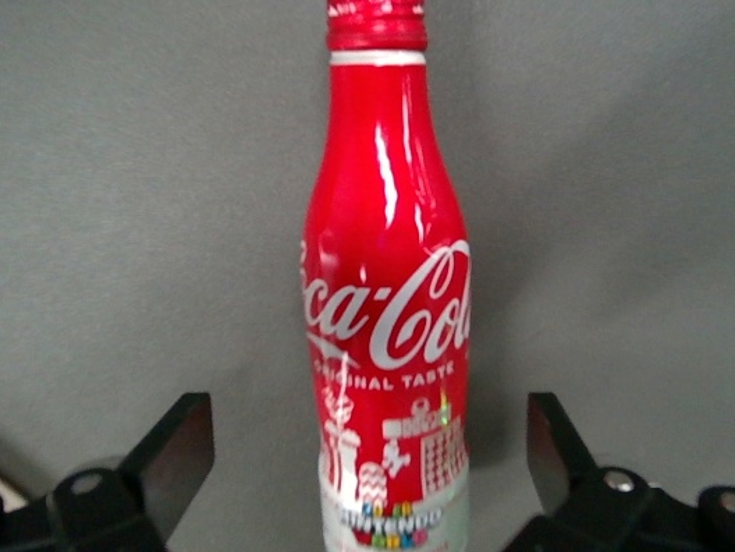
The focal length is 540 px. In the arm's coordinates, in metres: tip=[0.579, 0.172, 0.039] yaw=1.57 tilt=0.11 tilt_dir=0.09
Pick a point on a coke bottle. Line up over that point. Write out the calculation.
Coke bottle: at (387, 286)
Where the gripper would land: (363, 402)
Gap right in the image ≈ 0.008 m
Gap up in the image ≈ 0.039 m
Image right, in the arm's axes = (cos(yaw), sin(yaw)) = (cos(1.57), sin(1.57)) = (0.001, 1.000)
Image up, in the arm's axes = (-sin(yaw), cos(yaw)) = (-1.000, 0.001)
Move = gap right × image right + gap up × image up = 0.008 × (0.001, 1.000) + 0.039 × (-1.000, 0.001) = (-0.039, 0.008) m
Goal = tip + move = (0.579, 0.172) + (-0.039, 0.008) = (0.540, 0.180) m
Length of the move = √((-0.039)² + 0.008²) = 0.040 m
Lined up already (within 0.02 m)? 0.040 ≥ 0.02, so no
